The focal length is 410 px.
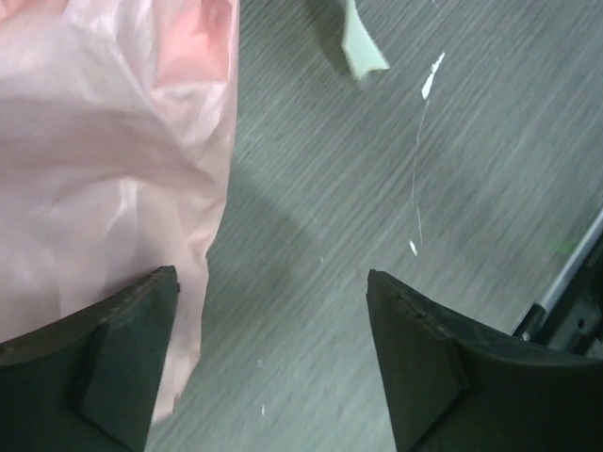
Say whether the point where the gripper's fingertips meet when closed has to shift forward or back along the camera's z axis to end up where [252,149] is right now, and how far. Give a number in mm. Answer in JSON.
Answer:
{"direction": "forward", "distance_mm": 29}

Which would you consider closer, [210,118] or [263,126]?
[210,118]

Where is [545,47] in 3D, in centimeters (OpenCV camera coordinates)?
(14.3, -10.5, 24.6)

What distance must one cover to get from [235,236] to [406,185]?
95 millimetres

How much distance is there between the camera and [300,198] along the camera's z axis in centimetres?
19.0

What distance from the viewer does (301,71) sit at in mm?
184

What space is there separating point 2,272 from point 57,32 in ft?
0.232

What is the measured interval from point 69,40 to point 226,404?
159mm

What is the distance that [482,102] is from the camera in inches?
9.07

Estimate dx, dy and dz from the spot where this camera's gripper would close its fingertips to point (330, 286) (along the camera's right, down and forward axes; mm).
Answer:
(26, 11, 53)

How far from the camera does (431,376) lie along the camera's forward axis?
0.090 m

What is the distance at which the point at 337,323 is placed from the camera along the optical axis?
20.6cm

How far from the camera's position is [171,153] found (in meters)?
0.121

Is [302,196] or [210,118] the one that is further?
[302,196]

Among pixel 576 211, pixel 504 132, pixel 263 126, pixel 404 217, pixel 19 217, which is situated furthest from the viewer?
pixel 576 211

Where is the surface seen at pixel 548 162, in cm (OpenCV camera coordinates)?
(15.1, -3.9, 25.7)

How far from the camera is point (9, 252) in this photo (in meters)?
0.114

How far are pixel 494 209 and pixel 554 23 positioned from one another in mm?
117

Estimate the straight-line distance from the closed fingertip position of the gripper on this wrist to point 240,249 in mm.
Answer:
36

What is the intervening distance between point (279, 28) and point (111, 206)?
10.8cm

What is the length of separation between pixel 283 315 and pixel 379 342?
6.7cm

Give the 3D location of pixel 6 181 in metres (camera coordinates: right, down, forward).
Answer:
(-0.082, -0.012, 0.108)

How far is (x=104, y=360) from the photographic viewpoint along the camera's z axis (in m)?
0.085

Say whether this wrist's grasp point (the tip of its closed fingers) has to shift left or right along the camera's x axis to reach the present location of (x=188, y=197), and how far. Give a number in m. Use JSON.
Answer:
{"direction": "left", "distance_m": 0.027}

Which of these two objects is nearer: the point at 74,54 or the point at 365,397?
the point at 74,54

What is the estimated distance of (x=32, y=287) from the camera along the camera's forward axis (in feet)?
0.386

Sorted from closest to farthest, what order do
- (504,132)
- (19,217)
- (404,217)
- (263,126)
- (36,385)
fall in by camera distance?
(36,385) < (19,217) < (263,126) < (404,217) < (504,132)
